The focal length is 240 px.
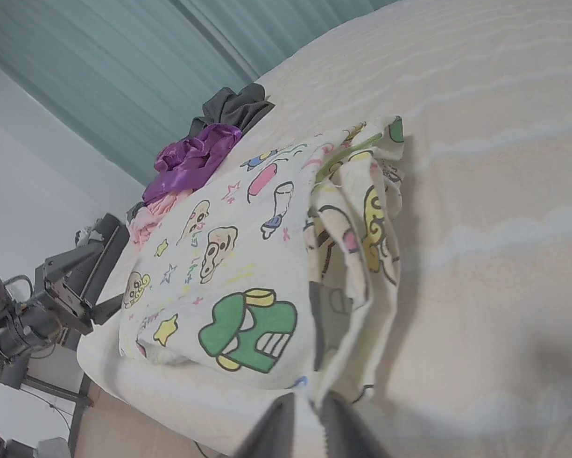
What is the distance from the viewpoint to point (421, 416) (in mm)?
68

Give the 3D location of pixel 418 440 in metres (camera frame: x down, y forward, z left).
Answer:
(0.081, 0.064, -0.052)

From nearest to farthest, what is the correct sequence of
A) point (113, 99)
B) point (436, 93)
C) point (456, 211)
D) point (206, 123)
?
1. point (456, 211)
2. point (436, 93)
3. point (206, 123)
4. point (113, 99)

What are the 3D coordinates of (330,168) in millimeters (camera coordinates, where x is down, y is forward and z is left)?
(-30, 119, -22)

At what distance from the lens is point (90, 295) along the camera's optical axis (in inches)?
64.01

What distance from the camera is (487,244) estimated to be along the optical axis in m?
0.093

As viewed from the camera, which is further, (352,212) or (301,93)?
(301,93)

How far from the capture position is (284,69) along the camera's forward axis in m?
0.889

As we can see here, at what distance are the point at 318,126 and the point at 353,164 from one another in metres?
0.213

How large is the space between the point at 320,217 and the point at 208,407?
0.499ft

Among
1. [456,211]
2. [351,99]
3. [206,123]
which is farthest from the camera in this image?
[206,123]

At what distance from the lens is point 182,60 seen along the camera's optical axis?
1425 mm

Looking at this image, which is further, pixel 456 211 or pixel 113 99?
pixel 113 99

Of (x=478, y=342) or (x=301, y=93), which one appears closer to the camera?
(x=478, y=342)

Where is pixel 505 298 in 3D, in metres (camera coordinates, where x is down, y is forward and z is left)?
(0.025, 0.074, -0.092)

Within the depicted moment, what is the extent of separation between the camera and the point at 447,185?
0.417ft

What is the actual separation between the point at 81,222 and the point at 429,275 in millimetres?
2717

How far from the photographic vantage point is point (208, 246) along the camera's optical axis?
0.192 meters

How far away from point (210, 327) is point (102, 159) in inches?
105.30

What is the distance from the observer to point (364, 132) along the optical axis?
0.474 ft

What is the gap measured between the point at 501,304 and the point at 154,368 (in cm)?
28.6

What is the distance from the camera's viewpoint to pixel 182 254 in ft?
0.712

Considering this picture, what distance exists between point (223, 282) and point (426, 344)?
0.115 m
